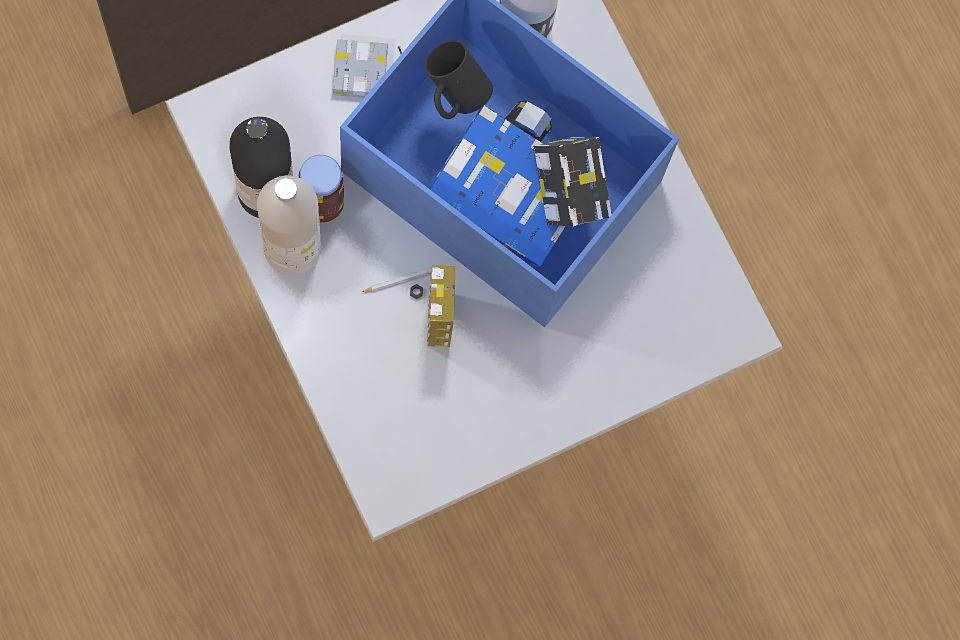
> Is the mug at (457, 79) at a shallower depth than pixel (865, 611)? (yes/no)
Yes.
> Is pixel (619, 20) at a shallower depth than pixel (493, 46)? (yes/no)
No.
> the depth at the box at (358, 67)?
12.0 feet.
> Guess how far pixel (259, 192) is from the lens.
11.4 feet.
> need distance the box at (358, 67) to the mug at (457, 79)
0.9 feet.
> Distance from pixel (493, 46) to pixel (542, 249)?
1.2 feet.
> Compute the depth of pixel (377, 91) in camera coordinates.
11.3 feet.
